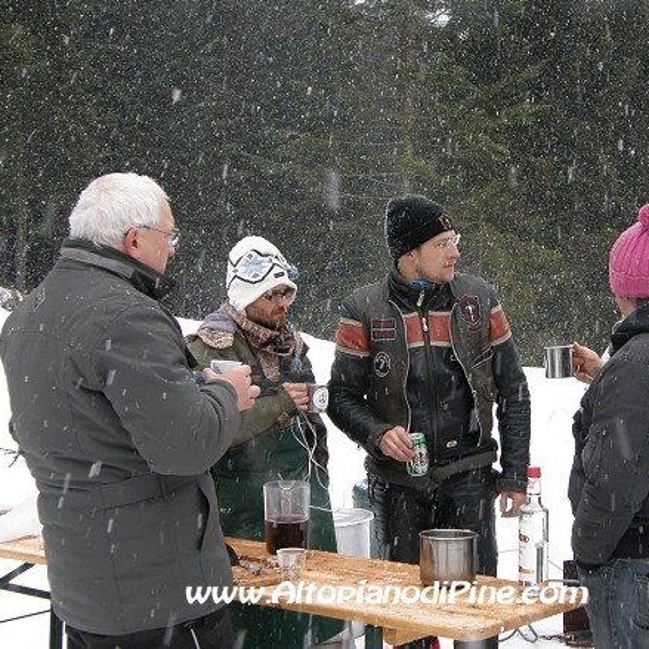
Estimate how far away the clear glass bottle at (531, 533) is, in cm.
279.9
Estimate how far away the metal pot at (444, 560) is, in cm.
270.1
